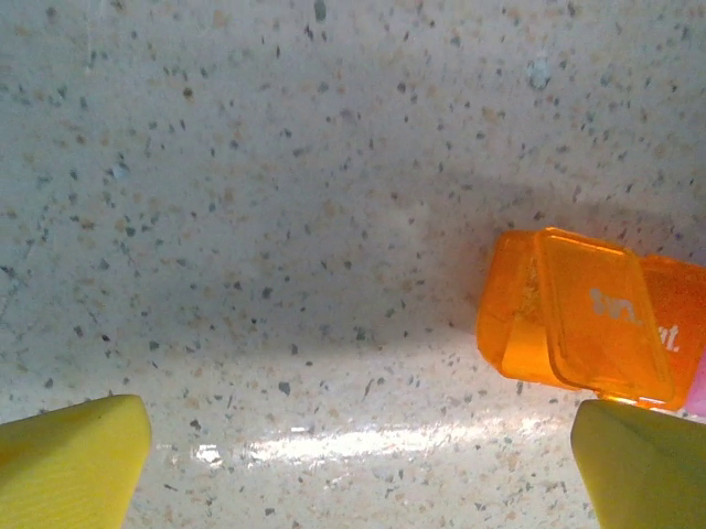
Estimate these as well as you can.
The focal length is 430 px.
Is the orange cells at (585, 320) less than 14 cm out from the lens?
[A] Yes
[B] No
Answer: A
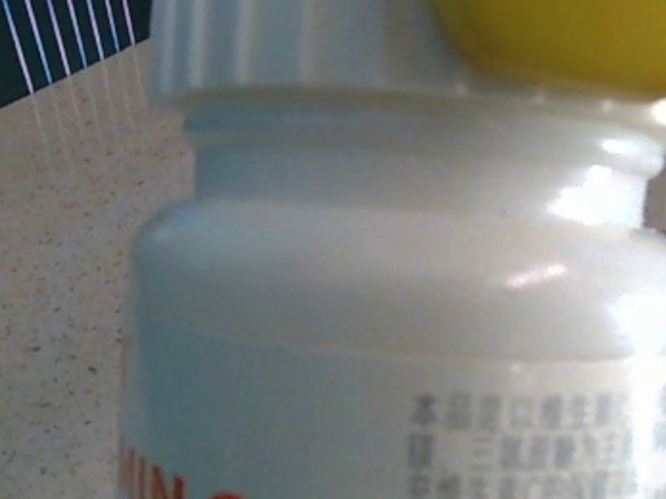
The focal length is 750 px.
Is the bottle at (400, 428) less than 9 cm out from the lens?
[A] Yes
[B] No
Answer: A
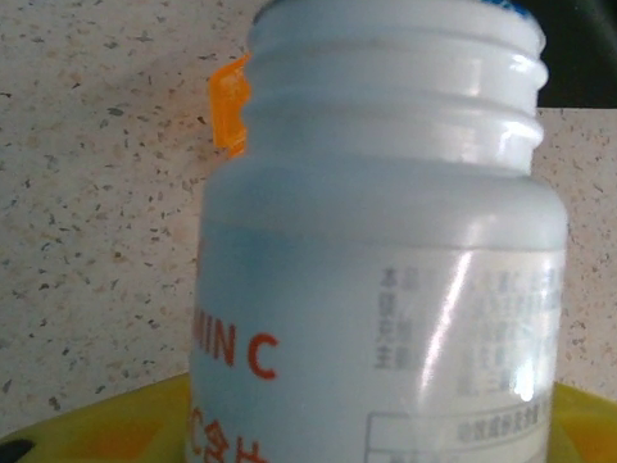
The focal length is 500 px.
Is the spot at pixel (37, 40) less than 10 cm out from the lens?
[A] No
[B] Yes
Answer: A
